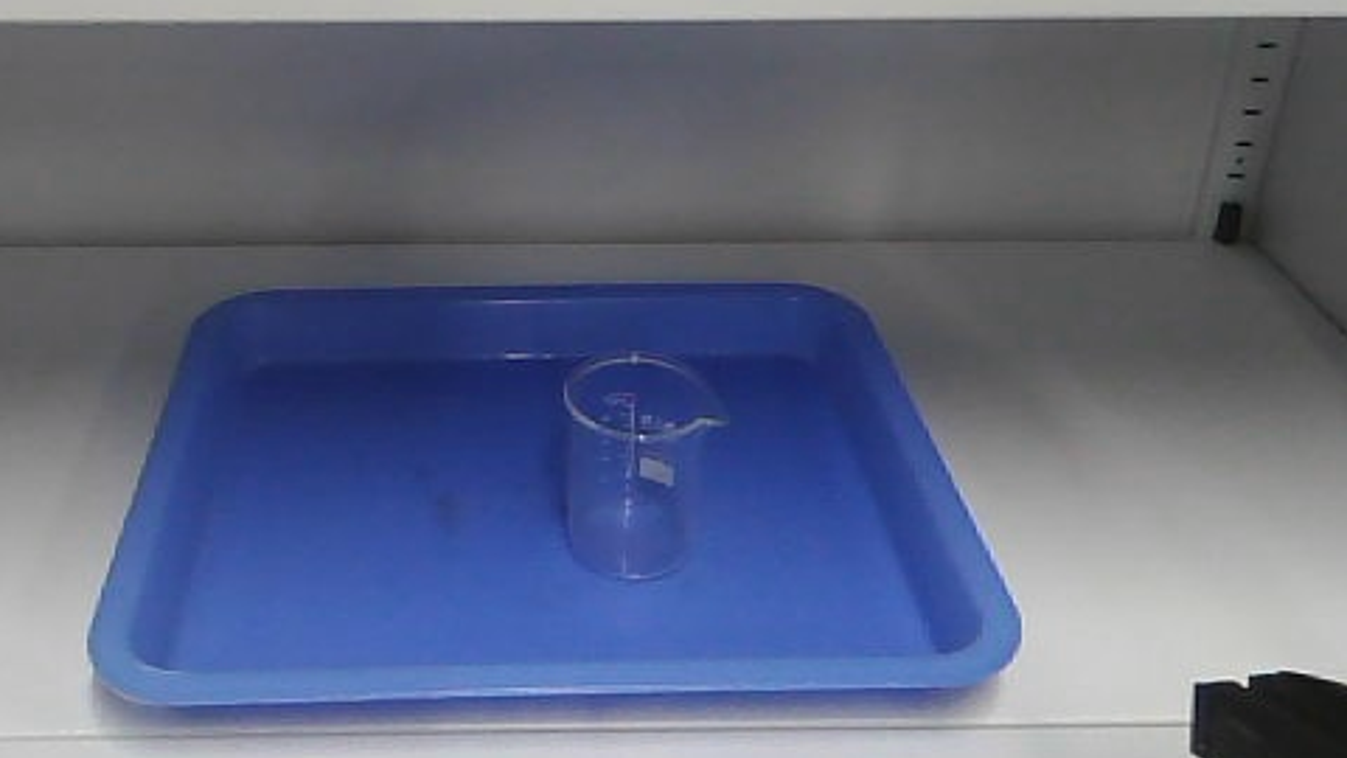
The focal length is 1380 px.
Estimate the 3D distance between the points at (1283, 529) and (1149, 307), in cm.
18.0
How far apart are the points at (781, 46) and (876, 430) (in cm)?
24.8
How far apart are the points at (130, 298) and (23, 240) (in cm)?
10.7
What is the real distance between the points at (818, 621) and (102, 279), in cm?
43.9
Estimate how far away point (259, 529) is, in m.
0.582
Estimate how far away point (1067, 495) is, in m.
0.613
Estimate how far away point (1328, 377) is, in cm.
68.7
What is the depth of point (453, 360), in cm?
69.1
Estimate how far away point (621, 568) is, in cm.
56.0
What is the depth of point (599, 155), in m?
0.802
